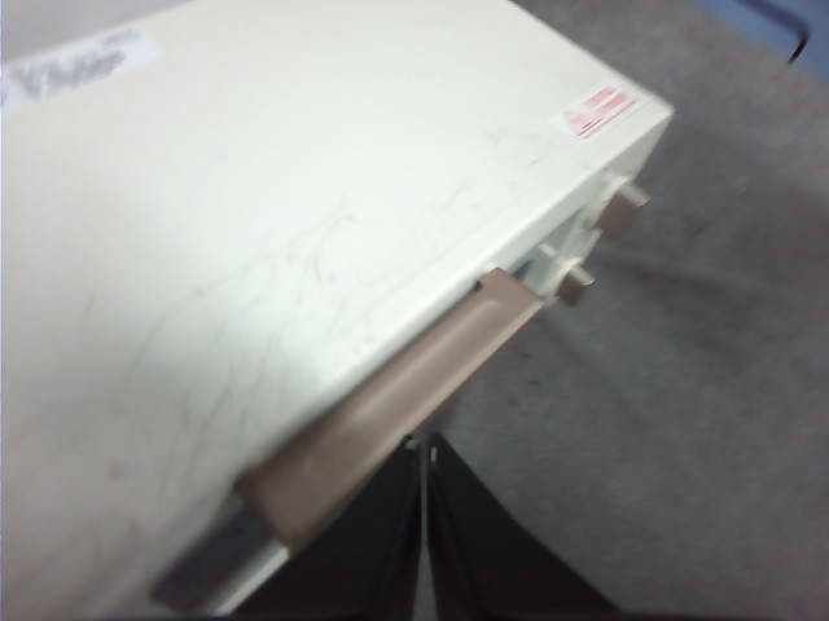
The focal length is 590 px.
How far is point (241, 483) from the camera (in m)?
0.19
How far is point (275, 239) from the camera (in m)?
0.23
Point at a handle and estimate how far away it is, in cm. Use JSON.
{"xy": [298, 485], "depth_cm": 19.1}
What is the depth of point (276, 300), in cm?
21.1
